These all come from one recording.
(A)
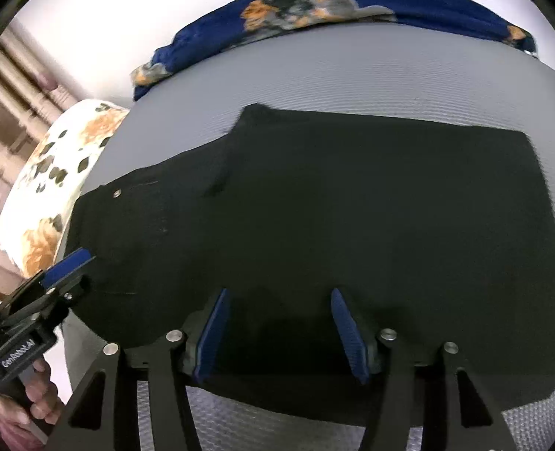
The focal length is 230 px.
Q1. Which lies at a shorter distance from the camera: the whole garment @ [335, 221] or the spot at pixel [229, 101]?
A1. the whole garment @ [335, 221]

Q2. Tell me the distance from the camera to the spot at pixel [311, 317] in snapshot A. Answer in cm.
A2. 11.3 centimetres

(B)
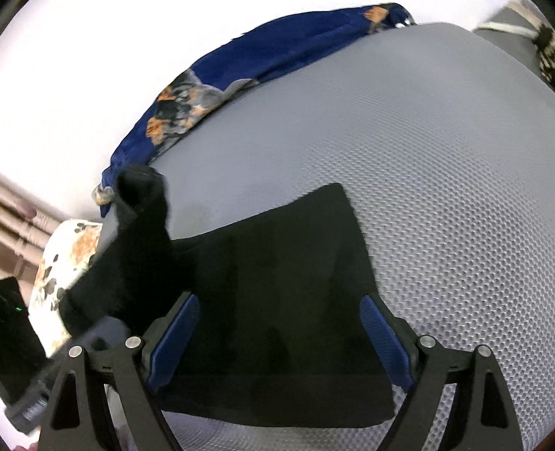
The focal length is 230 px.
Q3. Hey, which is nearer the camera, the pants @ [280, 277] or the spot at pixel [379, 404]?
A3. the spot at pixel [379, 404]

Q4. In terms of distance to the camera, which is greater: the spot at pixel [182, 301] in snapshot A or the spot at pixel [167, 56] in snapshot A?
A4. the spot at pixel [167, 56] in snapshot A

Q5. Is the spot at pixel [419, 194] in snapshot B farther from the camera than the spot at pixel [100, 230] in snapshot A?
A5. nope

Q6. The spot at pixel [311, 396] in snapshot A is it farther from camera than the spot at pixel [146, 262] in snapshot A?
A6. nope

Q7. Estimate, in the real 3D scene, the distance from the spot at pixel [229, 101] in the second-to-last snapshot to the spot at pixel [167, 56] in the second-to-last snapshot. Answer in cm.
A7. 35.6 centimetres

